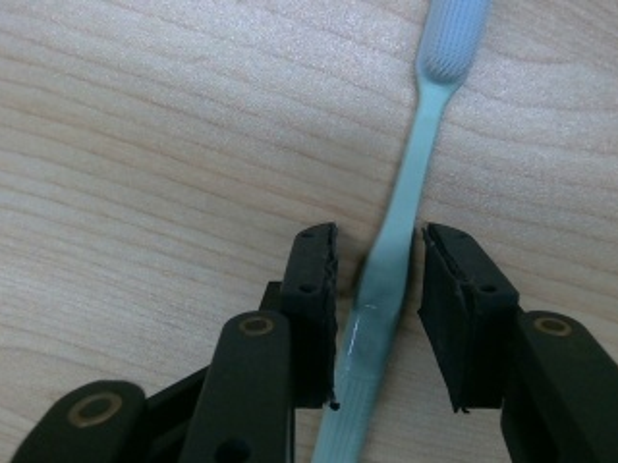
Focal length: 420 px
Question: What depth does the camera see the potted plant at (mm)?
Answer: not in frame

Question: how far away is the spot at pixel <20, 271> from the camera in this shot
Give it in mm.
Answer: 121

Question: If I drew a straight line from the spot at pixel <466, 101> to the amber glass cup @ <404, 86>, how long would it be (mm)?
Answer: not in this picture

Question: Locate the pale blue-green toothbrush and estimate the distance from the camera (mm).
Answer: <410, 182>, 102 millimetres

